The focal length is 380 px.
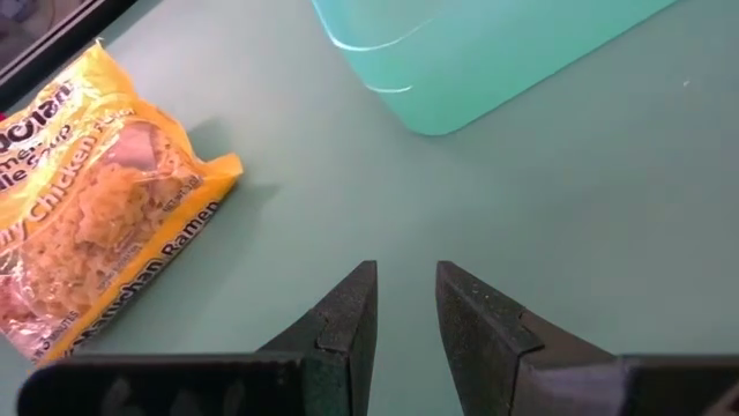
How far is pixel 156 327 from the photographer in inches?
7.33

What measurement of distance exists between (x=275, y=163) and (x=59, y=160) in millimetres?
102

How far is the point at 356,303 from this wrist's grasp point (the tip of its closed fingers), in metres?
0.035

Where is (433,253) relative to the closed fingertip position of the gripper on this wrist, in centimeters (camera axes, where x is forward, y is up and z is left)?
(3.6, 0.3, -1.3)

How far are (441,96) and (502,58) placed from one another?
23mm

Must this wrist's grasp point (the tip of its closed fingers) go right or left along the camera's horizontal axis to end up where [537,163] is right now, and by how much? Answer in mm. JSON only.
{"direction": "right", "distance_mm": 52}

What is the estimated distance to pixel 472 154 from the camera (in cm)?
15.2

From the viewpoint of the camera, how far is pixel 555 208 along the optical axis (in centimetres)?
13.3

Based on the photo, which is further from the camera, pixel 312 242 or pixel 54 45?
pixel 54 45

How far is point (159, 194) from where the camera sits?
17.7 cm

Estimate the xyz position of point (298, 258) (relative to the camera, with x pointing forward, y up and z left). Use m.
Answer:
(0.168, -0.021, 0.033)

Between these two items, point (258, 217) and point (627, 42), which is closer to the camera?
point (627, 42)

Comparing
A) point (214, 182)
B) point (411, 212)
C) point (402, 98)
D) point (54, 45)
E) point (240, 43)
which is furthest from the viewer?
point (54, 45)

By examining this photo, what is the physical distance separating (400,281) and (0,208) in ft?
0.621

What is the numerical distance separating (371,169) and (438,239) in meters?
0.045

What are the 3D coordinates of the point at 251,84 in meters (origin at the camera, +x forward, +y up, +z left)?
(0.215, 0.073, 0.070)

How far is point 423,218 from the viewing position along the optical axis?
0.496 ft

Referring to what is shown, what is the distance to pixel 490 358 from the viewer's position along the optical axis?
68mm

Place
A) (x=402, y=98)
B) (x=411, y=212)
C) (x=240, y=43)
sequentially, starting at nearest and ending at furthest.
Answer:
1. (x=402, y=98)
2. (x=411, y=212)
3. (x=240, y=43)

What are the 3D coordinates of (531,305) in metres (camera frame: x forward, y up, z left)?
(0.127, -0.032, -0.054)

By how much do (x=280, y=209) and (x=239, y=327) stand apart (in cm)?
5.7

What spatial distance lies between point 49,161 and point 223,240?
92mm

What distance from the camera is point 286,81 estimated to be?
0.205 meters

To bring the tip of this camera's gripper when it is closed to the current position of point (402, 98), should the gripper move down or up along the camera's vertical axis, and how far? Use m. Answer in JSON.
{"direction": "up", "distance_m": 0.056}

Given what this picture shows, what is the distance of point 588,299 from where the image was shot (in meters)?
0.121

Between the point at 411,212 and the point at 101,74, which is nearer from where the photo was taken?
the point at 411,212

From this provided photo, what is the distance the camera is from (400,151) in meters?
0.165
